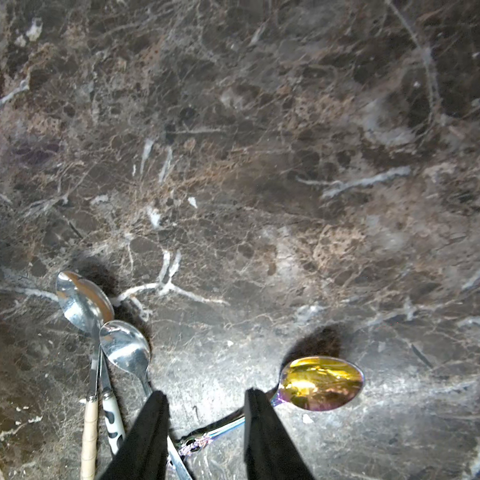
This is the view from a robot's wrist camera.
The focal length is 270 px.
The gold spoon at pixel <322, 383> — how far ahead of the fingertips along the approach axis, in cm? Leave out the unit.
4.8
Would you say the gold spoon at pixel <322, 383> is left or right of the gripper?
right
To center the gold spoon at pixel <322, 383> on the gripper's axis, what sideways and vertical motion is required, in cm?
7.0 to the right and 5.3 down
